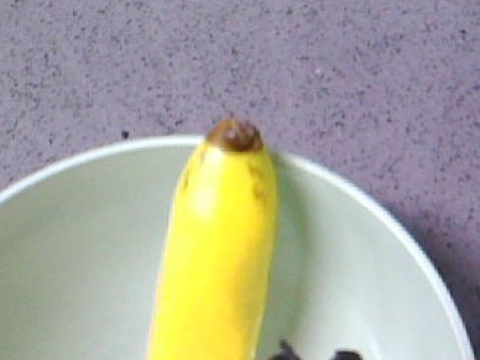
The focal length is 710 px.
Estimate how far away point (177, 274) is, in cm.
23.8
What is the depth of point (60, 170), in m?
0.250
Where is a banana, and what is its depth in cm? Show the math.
Pixel: (208, 299)
Opposite edges: (152, 329), (257, 346)
Apparent size = sqrt((257 - 152)^2 + (346 - 329)^2) = 106 px
Actual size ≈ 3.8 cm
Depth = focal length * actual size / apparent size = 710 * 3.8 / 106 = 25.5 cm
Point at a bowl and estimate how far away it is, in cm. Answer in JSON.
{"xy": [9, 357], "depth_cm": 27.3}
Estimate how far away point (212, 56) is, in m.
0.383
